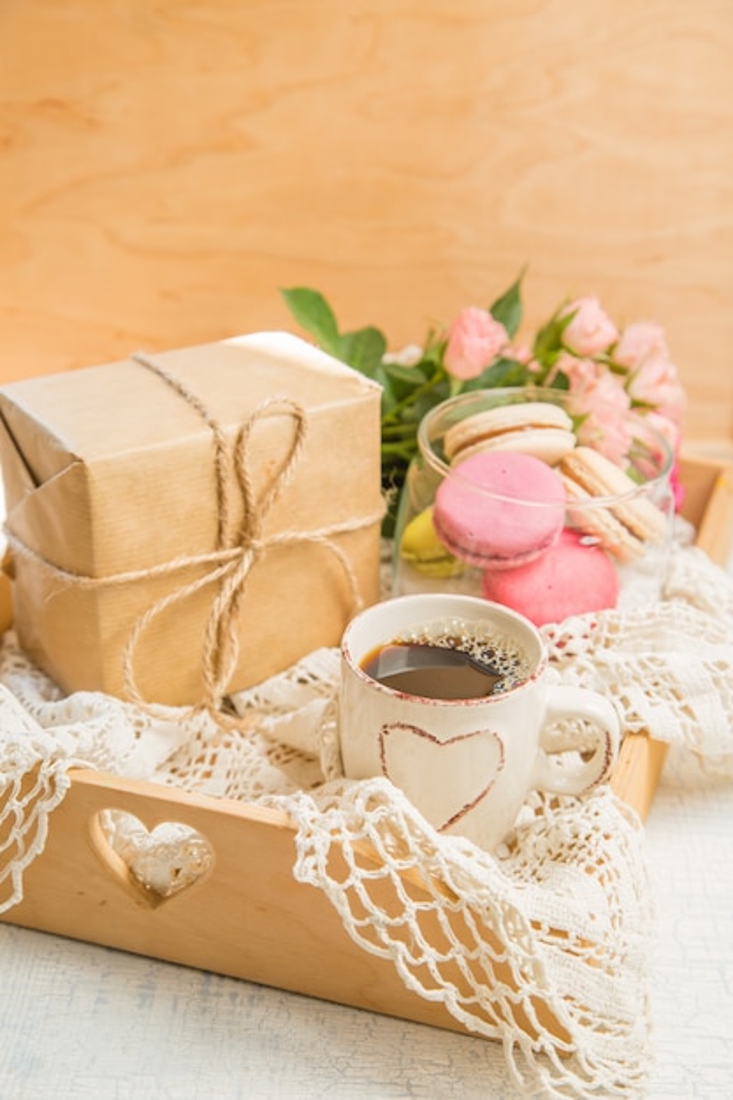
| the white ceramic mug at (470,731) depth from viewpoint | 30.7 in |
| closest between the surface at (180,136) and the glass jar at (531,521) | the glass jar at (531,521) |
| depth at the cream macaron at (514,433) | 37.0 in |
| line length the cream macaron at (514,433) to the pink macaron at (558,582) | 3.1 in |
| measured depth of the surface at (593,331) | 40.3 in |
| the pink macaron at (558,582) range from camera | 35.6 in |
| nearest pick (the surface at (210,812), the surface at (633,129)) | the surface at (210,812) |
